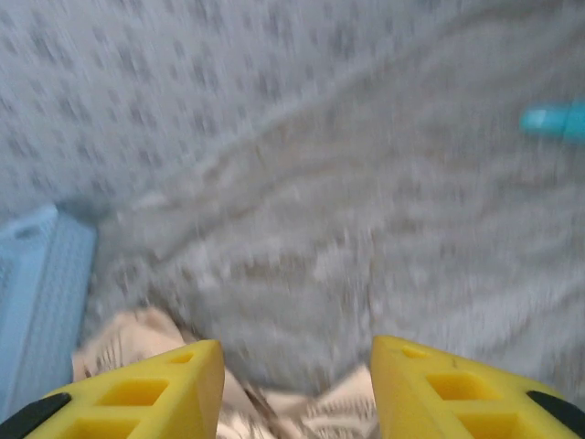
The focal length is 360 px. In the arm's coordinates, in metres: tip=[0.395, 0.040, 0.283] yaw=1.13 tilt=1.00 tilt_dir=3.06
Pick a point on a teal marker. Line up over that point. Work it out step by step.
Teal marker: pixel (561, 123)
Spot straight below the gripper: (449, 383)
Offset right in the picture ≈ 0.135 m
Offset up in the picture ≈ 0.199 m
Picture right, in the arm's axes = (cos(yaw), sin(yaw)) = (cos(1.13), sin(1.13)) = (0.427, 0.904)
Picture up, in the arm's axes = (-sin(yaw), cos(yaw)) = (-0.904, 0.427)
Move = offset right × picture right + offset up × picture up = 0.135 × (0.427, 0.904) + 0.199 × (-0.904, 0.427) = (-0.122, 0.207) m
Goal = tip + move = (0.395, 0.040) + (-0.122, 0.207) = (0.273, 0.247) m
Distance to move = √((-0.122)² + 0.207²) = 0.240 m
Lined up before moving (within 0.02 m)? 0.240 ≥ 0.02, so no
